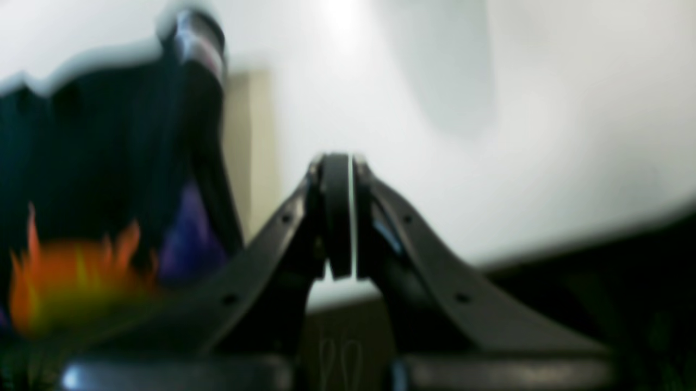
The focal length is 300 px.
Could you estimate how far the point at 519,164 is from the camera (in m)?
0.209

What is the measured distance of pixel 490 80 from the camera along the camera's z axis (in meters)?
0.244

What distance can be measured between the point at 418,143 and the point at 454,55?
9.9cm

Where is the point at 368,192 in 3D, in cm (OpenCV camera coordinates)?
(0.6, -0.1, 9.2)

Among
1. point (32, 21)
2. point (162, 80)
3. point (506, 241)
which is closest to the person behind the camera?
point (506, 241)

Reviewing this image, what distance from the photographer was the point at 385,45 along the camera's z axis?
26.7cm

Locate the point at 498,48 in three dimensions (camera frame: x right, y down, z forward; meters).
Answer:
(0.131, -0.130, 0.260)

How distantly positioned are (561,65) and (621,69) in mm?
48

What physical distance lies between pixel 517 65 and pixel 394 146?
0.134m

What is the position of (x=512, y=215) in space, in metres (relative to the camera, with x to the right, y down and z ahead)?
(0.106, 0.013, 0.193)

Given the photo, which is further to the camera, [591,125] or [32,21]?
[32,21]

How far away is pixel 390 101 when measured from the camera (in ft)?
0.787

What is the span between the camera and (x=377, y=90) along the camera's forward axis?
9.66 inches

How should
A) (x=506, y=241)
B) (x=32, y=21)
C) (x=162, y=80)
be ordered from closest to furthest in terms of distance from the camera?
1. (x=506, y=241)
2. (x=162, y=80)
3. (x=32, y=21)

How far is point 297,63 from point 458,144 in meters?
0.154

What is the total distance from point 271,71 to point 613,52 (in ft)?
0.963

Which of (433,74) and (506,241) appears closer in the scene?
(506,241)

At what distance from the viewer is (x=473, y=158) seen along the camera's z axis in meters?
0.213

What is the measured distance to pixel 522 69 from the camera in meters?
0.248

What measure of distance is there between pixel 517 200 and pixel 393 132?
3.86 inches

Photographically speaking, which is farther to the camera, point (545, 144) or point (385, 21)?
point (385, 21)

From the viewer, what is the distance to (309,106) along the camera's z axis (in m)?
0.241

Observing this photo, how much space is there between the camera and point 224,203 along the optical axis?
0.206 metres
